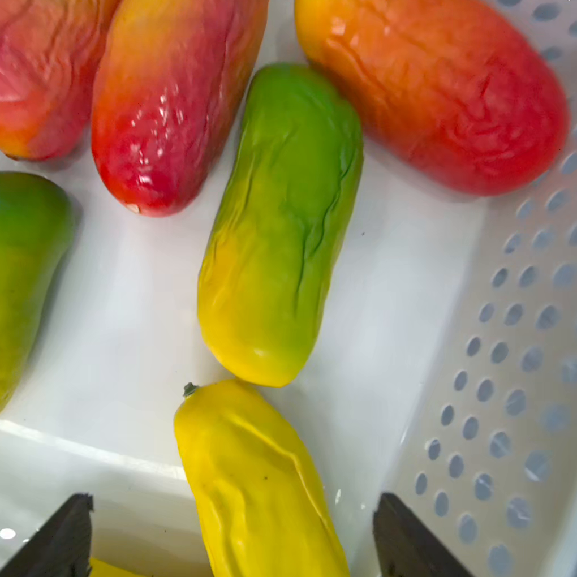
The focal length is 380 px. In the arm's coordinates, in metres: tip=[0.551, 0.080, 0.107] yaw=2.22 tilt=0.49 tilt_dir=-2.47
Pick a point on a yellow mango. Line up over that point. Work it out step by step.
Yellow mango: pixel (266, 512)
Spot straight below the gripper: (238, 439)
Offset right in the picture ≈ 0.011 m
Offset up in the picture ≈ -0.026 m
Picture right, in the arm's axes = (cos(yaw), sin(yaw)) = (cos(2.22), sin(2.22)) = (-0.605, 0.797)
Picture up, in the arm's axes = (-sin(yaw), cos(yaw)) = (-0.797, -0.605)
Move = offset right × picture right + offset up × picture up = 0.011 × (-0.605, 0.797) + (-0.026) × (-0.797, -0.605) = (0.014, 0.024) m
Goal = tip + move = (0.551, 0.080) + (0.014, 0.024) = (0.565, 0.104) m
Distance to move = √(0.014² + 0.024²) = 0.028 m
Already lined up (within 0.02 m)? 0.028 ≥ 0.02, so no
